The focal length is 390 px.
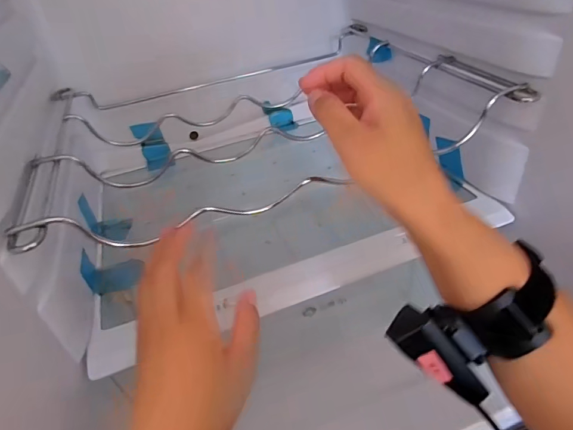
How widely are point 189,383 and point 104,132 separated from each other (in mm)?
419

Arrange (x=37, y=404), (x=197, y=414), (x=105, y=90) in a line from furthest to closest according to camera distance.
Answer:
(x=105, y=90) > (x=37, y=404) > (x=197, y=414)

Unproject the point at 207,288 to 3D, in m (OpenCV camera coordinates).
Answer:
(-0.052, 0.047, 0.256)

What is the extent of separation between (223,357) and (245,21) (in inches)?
21.17

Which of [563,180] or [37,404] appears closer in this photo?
[37,404]

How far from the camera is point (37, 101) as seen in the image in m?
0.412

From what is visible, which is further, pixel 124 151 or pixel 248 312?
pixel 124 151

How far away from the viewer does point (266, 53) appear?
62.8 centimetres

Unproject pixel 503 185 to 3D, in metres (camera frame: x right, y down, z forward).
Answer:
(0.229, -0.031, 0.416)

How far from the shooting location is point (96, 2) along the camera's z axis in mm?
512

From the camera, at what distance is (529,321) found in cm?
22.8

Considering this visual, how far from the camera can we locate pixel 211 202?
496 millimetres

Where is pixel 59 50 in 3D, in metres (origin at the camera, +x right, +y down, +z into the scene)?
(-0.282, -0.204, 0.480)

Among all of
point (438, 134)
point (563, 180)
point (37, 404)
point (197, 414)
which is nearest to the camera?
point (197, 414)

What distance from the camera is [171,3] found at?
1.887ft

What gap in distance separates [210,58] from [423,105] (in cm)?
33.9

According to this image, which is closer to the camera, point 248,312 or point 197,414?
point 197,414

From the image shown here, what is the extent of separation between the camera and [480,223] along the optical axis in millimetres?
243

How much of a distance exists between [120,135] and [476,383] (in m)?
0.517

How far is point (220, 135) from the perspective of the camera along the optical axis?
0.615 meters

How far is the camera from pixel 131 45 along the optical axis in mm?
555

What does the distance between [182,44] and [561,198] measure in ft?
1.786

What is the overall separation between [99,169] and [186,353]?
0.395m
